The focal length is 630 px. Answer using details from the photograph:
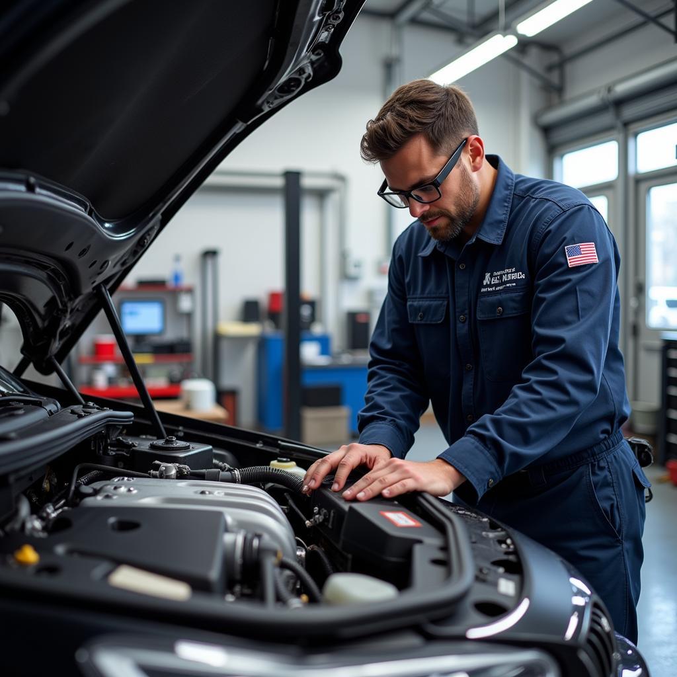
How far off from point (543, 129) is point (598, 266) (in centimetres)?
681

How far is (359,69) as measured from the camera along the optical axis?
22.6 feet

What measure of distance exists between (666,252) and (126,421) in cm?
593

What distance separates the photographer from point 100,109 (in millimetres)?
1014

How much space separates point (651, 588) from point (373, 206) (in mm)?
5042

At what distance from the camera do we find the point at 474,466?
112cm

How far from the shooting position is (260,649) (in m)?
0.61

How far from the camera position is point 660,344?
5.88 meters

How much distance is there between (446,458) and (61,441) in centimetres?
65

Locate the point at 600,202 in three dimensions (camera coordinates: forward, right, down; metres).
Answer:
(6.62, 2.76, -1.43)

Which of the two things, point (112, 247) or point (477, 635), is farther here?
point (112, 247)

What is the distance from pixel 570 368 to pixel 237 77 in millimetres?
850

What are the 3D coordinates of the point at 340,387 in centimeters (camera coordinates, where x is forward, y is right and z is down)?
(576, 2, 44)

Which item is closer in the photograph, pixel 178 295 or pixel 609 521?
pixel 609 521

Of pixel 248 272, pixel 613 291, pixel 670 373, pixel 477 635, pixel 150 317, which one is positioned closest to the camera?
pixel 477 635

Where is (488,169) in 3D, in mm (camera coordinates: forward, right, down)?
(1468, 349, -394)

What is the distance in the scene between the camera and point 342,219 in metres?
6.91

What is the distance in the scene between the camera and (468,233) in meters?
1.47

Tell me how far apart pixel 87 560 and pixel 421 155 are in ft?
3.19

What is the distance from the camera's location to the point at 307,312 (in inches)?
261

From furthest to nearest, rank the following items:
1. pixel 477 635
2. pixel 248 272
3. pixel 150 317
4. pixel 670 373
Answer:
pixel 248 272 > pixel 150 317 > pixel 670 373 > pixel 477 635

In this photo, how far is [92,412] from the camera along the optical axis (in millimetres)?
1237

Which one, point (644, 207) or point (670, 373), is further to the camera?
point (644, 207)
